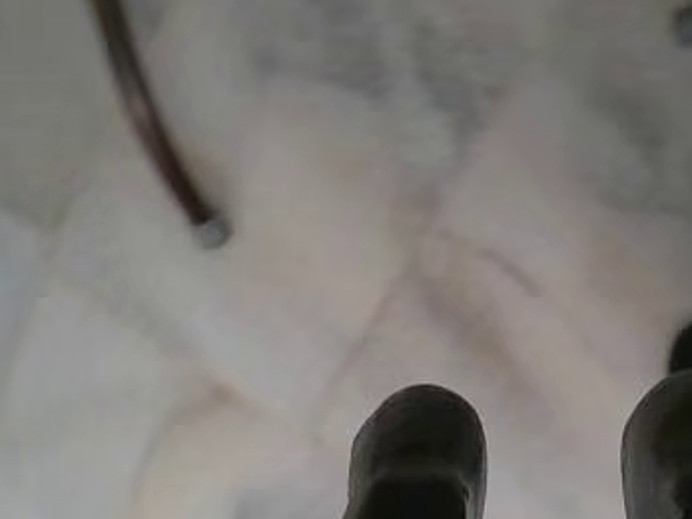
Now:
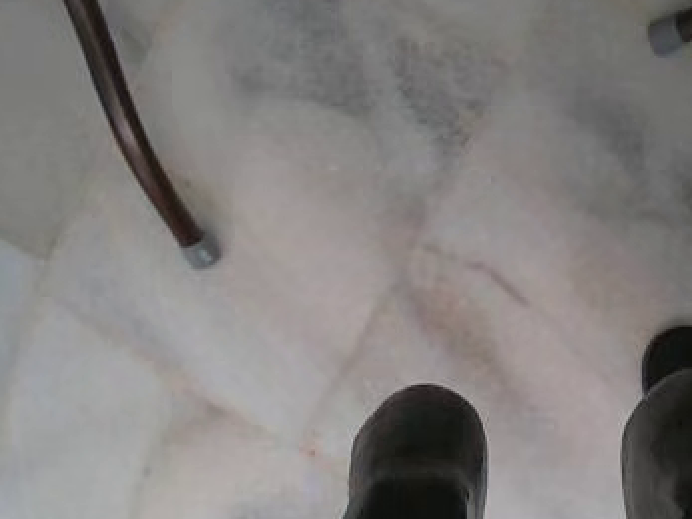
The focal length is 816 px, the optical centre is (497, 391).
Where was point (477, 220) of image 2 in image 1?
[492, 208]
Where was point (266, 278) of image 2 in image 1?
[276, 260]
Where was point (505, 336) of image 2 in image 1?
[517, 326]
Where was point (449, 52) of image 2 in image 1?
[469, 37]
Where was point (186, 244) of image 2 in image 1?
[196, 223]
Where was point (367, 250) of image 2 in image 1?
[380, 235]
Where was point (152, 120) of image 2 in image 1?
[165, 97]
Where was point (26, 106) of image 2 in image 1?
[37, 78]
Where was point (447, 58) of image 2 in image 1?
[467, 43]
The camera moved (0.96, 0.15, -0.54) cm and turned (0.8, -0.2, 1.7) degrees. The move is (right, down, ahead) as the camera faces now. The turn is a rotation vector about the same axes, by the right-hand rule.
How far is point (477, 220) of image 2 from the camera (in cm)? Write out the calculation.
In image 1: (492, 208)
Lens distortion: small
With the camera's turn undone = (492, 208) rotated by (-0.8, 0.2, -1.7) degrees = (490, 220)
Parallax in x = 490 − 477 = 13 px
Pixels from centre = 490 − 497 = -7 px
Depth = (focal length × move right − pixels from centre × move ahead) / parallax = (816 × 0.96 − (-7) × (-0.54)) / 13 = (783.36 − 3.78) / 13 = 779.58 / 13 = 60.0 cm
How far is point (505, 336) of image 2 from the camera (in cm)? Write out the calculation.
In image 1: (517, 326)
Lens distortion: small
With the camera's turn undone = (517, 326) rotated by (-0.8, 0.2, -1.7) degrees = (518, 337)
Parallax in x = 518 − 505 = 13 px
Pixels from centre = 518 − 497 = 21 px
Depth = (focal length × move right − pixels from centre × move ahead) / parallax = (816 × 0.96 − 21 × (-0.54)) / 13 = (783.36 − (-11.34)) / 13 = 794.7 / 13 = 61.1 cm
